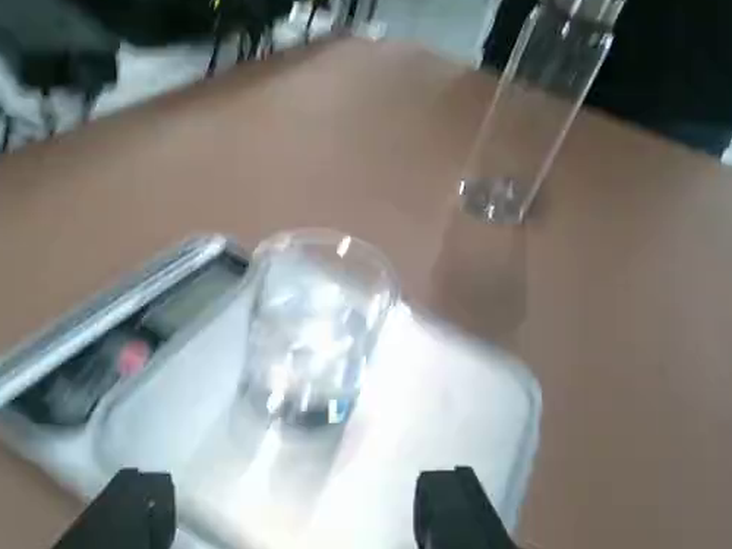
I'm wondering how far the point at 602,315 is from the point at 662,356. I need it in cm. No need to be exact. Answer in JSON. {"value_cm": 4}
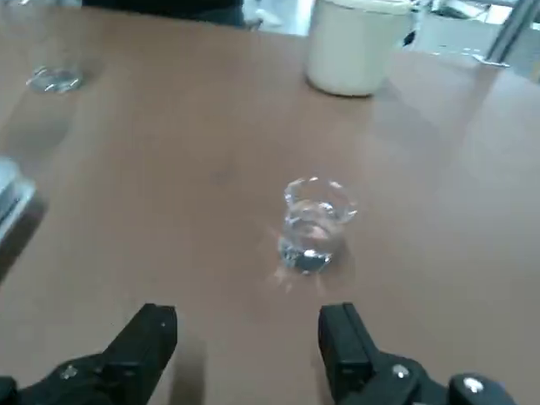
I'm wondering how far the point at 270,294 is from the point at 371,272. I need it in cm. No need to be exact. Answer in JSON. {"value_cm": 9}
